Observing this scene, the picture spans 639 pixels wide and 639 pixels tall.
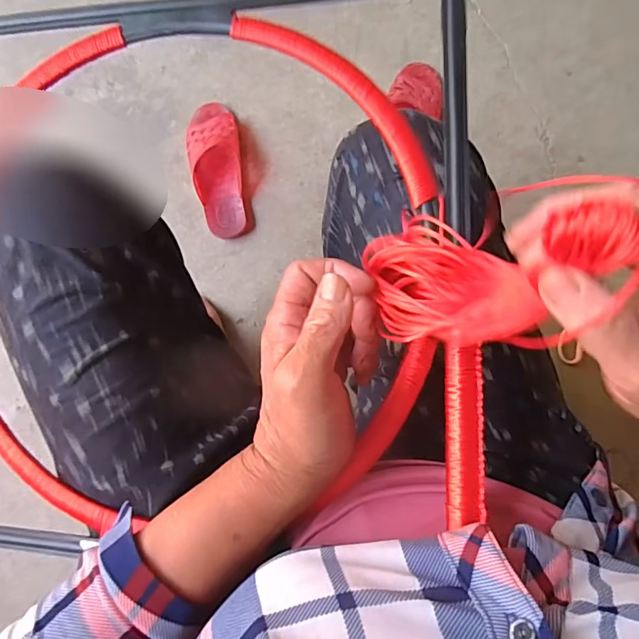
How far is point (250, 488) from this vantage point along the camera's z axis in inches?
9.61

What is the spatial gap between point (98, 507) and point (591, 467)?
363 millimetres

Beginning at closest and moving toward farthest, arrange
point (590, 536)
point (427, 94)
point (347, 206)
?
point (590, 536) → point (347, 206) → point (427, 94)

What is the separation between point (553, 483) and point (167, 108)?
820 millimetres

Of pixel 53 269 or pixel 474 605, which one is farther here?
pixel 53 269

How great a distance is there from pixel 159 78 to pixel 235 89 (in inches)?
5.55

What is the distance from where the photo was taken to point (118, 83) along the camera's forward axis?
0.831m

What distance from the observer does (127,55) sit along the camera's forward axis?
839 millimetres

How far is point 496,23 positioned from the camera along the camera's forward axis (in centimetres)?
77.5

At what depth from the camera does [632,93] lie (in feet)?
2.496

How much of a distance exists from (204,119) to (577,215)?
2.387 ft

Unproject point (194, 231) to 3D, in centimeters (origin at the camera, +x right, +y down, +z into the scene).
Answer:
(-21.3, -14.9, 77.3)

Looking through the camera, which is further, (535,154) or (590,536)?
(535,154)

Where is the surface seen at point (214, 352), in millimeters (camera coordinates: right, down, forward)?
(-99, 30, 423)

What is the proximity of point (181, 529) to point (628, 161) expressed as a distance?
85.9cm

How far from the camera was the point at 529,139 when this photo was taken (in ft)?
2.491

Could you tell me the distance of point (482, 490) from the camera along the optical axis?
263mm

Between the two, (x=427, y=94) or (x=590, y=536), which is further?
(x=427, y=94)

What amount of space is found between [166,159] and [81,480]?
60.2cm

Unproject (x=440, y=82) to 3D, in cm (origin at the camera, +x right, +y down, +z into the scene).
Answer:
(20.3, -39.8, 76.0)

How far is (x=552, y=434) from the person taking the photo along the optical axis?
0.337 metres

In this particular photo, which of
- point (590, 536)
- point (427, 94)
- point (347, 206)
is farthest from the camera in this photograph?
point (427, 94)

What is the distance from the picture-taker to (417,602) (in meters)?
0.214
